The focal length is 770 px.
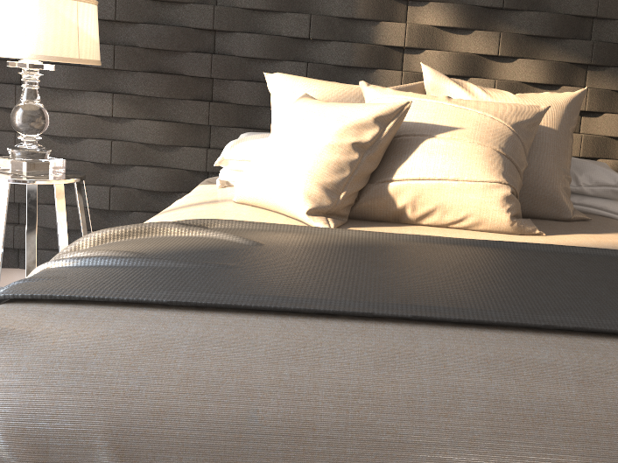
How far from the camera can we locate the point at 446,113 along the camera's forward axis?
93.0 inches

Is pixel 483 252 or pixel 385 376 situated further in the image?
pixel 483 252

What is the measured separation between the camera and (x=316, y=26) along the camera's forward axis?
3.21m

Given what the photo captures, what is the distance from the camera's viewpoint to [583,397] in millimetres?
1253

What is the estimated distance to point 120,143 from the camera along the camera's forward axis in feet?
11.1

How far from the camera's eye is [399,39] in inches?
126

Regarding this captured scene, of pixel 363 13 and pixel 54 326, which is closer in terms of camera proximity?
pixel 54 326

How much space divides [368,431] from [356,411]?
37 mm

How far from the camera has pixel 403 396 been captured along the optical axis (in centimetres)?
126

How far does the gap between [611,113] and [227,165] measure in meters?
1.65

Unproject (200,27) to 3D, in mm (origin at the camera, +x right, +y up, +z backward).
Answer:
(-448, 850, -3261)

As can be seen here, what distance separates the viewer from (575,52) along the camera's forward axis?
3.14m

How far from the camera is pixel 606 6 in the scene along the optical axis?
3.09 m

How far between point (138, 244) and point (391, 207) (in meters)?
0.78

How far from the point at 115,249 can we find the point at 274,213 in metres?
0.62

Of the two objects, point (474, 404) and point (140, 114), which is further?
point (140, 114)

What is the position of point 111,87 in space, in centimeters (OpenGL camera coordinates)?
(-83, 61, -338)

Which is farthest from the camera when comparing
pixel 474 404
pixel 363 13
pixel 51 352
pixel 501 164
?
pixel 363 13

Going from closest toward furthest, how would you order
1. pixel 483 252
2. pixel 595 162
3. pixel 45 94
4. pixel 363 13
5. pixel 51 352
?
pixel 51 352
pixel 483 252
pixel 595 162
pixel 363 13
pixel 45 94

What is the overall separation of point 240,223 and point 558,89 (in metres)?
1.81

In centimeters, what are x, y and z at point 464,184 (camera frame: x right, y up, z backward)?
(46, 14, -222)

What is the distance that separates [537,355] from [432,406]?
0.75 ft

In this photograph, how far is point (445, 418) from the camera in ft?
4.05
